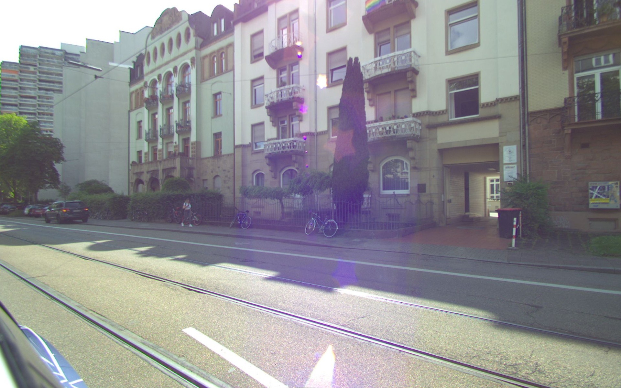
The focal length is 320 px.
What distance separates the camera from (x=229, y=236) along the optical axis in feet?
46.0

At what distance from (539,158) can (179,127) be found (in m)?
27.5

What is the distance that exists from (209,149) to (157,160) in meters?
8.67

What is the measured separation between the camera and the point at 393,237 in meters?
12.2

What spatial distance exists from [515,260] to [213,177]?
24.4m

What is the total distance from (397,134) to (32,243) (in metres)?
16.3

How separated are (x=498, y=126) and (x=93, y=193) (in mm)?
36191

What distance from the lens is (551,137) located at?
1370cm

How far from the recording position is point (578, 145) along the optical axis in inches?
518

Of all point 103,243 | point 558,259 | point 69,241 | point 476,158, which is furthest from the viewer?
point 476,158

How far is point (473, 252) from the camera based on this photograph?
9.35 meters

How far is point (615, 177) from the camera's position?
12472 millimetres

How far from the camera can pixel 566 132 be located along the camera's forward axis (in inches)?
499

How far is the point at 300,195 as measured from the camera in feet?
59.9

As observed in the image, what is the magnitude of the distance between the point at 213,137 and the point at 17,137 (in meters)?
37.5

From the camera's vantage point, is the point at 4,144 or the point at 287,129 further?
the point at 4,144

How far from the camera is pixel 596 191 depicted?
41.1 feet

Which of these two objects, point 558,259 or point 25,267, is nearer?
point 25,267

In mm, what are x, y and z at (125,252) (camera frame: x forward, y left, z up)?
(9769, 5470, -1737)

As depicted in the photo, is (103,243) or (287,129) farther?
(287,129)

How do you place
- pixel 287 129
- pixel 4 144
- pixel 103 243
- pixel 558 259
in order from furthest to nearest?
pixel 4 144
pixel 287 129
pixel 103 243
pixel 558 259

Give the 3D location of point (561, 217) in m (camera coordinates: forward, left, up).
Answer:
(13.38, -10.63, -1.00)

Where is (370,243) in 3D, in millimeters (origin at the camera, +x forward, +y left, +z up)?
(11401, -2296, -1728)
